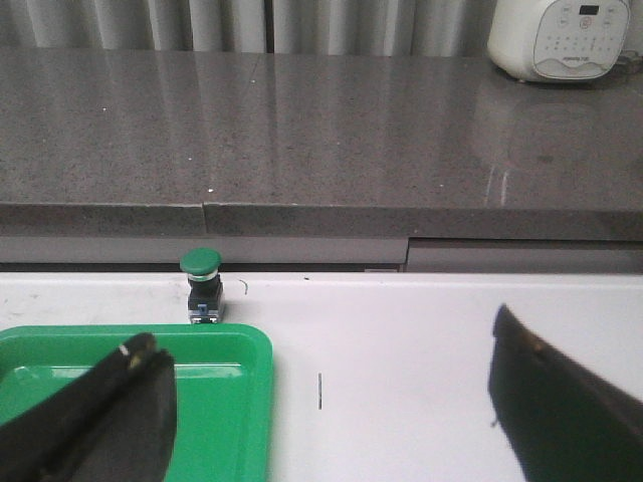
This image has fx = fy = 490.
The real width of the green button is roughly 3.7 centimetres.
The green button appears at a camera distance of 47.0 centimetres.
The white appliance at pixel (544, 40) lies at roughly 82.5 centimetres from the camera.
